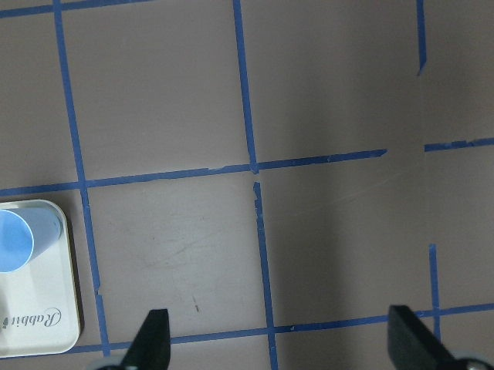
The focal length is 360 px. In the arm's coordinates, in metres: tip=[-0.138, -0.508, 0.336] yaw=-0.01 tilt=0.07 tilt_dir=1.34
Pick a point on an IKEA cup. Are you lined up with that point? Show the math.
IKEA cup: pixel (19, 240)
Going straight down, the gripper lands at: (256, 215)
Gap right in the picture ≈ -0.308 m
Gap up in the picture ≈ -0.021 m
Picture right, in the arm's axes = (cos(yaw), sin(yaw)) = (cos(-0.01), sin(-0.01)) = (1.000, -0.010)
Picture up, in the arm's axes = (-sin(yaw), cos(yaw)) = (0.010, 1.000)
Move = gap right · picture right + gap up · picture up = -0.308 · (1.000, -0.010) + (-0.021) · (0.010, 1.000) = (-0.308, -0.018) m
Target = tip + move = (-0.138, -0.508) + (-0.308, -0.018) = (-0.446, -0.526) m
Distance to move = √((-0.308)² + (-0.018)²) = 0.309 m
Lined up (within 0.02 m)? 0.309 ≥ 0.02, so no
